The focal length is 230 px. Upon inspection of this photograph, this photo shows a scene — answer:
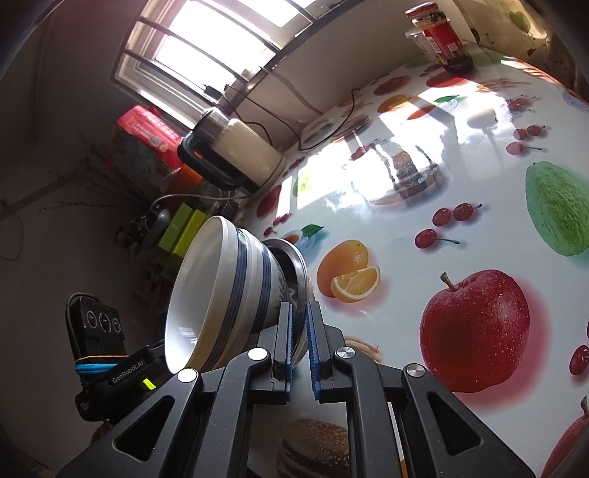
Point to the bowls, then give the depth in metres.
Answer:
(220,290), 0.099 metres

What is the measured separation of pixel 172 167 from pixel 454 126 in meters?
0.739

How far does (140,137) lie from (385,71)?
74.8 cm

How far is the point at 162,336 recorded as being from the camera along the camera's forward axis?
947mm

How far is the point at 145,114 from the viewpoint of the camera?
0.548 meters

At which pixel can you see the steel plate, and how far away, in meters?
(300, 272), 0.141 meters

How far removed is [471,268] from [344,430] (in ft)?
0.504

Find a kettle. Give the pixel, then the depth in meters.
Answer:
(239, 154), 0.473 meters

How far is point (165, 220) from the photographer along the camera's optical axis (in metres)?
0.587

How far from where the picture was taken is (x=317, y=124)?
538mm

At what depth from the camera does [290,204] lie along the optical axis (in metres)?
0.392

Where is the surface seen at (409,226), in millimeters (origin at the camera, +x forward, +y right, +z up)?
(187, 106, 21)

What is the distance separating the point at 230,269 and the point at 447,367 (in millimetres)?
145

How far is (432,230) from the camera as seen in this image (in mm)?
166

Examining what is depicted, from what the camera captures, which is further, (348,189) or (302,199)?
(302,199)

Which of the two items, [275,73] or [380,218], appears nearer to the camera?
[380,218]

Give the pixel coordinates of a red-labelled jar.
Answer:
(444, 37)

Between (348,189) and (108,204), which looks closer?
(348,189)

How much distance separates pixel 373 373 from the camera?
0.213ft

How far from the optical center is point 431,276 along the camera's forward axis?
0.149 metres

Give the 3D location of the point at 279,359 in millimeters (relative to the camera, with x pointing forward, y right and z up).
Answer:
(76, -5, -40)
